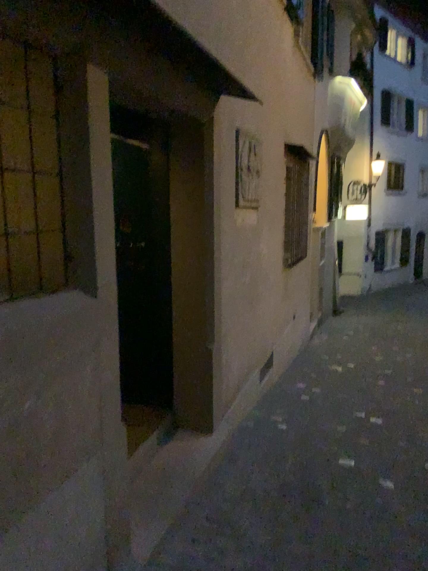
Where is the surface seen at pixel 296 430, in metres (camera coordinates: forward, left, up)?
(4.07, -0.71, -1.30)

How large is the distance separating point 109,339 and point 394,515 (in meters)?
2.04

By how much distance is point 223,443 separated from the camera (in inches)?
134

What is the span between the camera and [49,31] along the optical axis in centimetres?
156

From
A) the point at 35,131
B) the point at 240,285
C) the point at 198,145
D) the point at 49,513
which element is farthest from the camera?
the point at 240,285

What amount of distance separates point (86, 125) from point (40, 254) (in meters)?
0.51

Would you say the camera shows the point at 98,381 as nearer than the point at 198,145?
Yes

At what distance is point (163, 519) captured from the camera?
2473 millimetres

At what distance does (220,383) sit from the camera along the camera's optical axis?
137 inches

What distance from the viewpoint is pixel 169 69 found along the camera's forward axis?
2332 mm

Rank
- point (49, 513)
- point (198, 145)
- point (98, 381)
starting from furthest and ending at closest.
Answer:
point (198, 145) → point (98, 381) → point (49, 513)

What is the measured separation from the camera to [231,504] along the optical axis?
2.76m

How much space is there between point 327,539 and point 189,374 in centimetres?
132

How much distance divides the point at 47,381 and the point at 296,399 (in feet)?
12.4

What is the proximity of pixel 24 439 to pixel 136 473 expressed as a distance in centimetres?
158

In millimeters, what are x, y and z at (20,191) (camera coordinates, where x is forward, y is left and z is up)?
(1735, 705, 319)

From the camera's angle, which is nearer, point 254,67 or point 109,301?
point 109,301

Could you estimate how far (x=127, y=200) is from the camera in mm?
3250

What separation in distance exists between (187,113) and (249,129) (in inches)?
51.4

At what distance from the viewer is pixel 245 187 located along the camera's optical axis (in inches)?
154

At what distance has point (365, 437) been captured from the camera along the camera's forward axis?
13.1 ft

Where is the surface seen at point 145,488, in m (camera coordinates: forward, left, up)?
(2.75, 0.39, -1.21)

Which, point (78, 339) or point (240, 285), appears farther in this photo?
point (240, 285)
